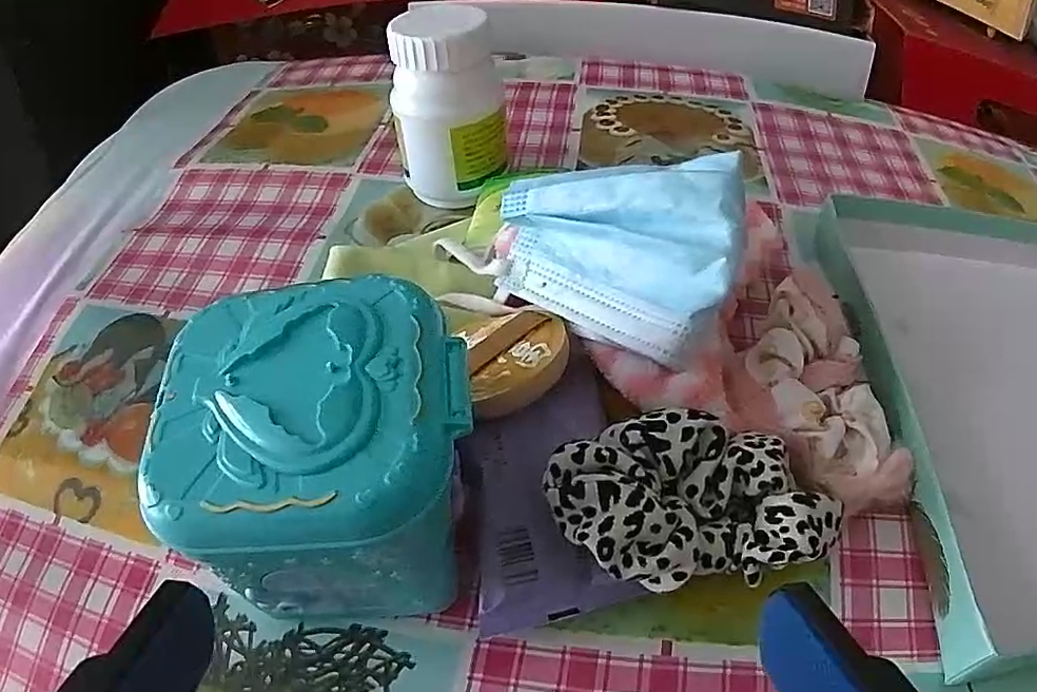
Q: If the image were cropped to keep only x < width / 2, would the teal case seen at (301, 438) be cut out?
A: no
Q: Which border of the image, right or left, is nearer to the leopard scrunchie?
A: right
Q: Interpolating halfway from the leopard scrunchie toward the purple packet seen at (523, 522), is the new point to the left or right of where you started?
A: left
